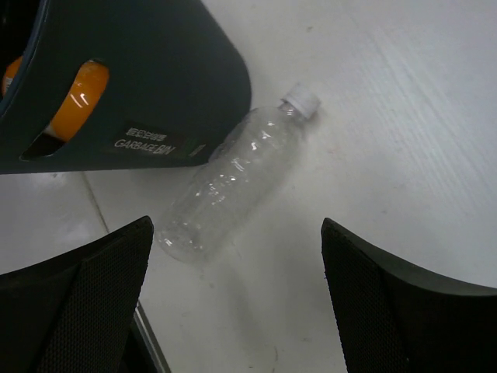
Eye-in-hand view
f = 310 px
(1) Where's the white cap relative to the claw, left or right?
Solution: right
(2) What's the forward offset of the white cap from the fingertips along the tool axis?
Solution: 159 millimeters
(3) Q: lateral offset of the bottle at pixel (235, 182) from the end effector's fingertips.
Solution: left 9 millimeters
